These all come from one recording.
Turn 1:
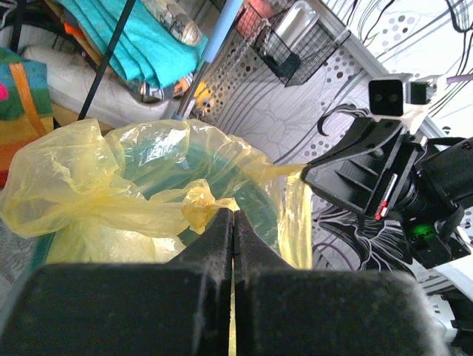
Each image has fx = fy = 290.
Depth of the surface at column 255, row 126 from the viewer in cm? Maybe 90.9 centimeters.
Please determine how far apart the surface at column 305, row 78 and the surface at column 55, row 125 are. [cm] Straight line: 58.3 centimeters.
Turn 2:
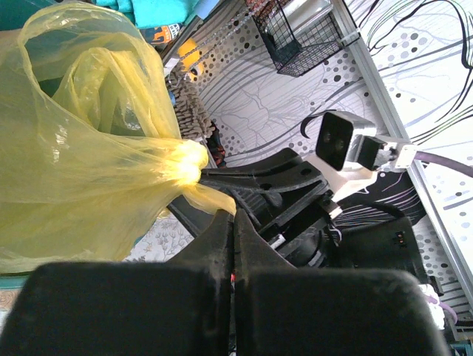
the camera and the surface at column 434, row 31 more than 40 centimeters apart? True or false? True
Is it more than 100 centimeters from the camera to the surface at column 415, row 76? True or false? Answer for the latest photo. False
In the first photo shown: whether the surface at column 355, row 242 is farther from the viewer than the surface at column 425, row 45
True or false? True
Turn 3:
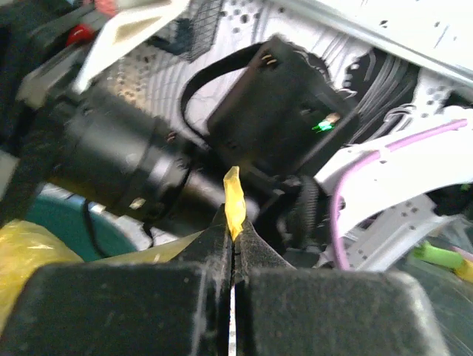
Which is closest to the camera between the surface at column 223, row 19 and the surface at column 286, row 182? the surface at column 286, row 182
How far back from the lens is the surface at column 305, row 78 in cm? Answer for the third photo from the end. Roughly 74.1 centimeters from the viewpoint.
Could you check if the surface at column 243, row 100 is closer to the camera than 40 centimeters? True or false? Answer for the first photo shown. False
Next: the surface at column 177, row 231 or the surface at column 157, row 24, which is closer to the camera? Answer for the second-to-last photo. The surface at column 157, row 24 is nearer the lens.
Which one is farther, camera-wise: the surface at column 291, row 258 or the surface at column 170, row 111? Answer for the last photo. Farther: the surface at column 170, row 111
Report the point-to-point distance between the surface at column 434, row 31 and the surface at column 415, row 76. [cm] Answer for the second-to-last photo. Close to 8.6 centimeters.
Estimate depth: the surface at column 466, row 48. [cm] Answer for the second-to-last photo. Approximately 54.6 centimeters.
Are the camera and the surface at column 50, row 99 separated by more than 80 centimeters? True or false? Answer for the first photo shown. False
